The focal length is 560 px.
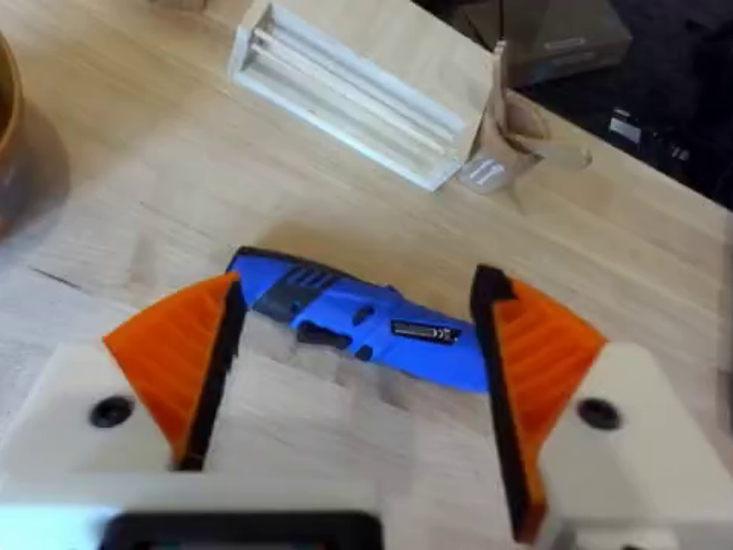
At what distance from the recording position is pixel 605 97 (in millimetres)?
1695

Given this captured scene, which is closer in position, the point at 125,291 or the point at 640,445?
the point at 640,445

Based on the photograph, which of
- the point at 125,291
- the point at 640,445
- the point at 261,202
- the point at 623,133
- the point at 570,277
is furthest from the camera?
the point at 623,133

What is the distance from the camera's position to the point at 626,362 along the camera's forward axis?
0.441 ft

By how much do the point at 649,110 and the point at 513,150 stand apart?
1546 millimetres

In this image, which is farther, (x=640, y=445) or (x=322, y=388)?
(x=322, y=388)

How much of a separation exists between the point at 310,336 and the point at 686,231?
406 millimetres

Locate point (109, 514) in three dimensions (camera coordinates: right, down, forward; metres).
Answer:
(-0.043, 0.040, 0.092)

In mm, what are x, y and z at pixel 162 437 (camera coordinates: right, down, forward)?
(-41, 33, 111)

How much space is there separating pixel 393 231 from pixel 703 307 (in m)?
0.308

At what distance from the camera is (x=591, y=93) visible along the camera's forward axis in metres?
1.681

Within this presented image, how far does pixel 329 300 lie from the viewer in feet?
1.153

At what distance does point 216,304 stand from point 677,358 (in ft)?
1.513

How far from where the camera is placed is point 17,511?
0.304 ft

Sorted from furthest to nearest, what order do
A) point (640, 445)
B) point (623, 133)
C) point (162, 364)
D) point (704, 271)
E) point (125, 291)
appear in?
point (623, 133) → point (704, 271) → point (125, 291) → point (162, 364) → point (640, 445)

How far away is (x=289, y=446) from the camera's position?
0.352 metres

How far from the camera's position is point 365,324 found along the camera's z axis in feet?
1.155

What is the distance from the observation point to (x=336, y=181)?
43.1 cm

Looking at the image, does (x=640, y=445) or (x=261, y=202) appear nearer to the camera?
(x=640, y=445)

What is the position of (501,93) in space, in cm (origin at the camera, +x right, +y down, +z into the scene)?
(10.2, -13.8, 42.8)

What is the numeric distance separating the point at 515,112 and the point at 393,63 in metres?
0.107

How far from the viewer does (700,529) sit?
98mm

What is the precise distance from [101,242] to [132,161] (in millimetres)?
63
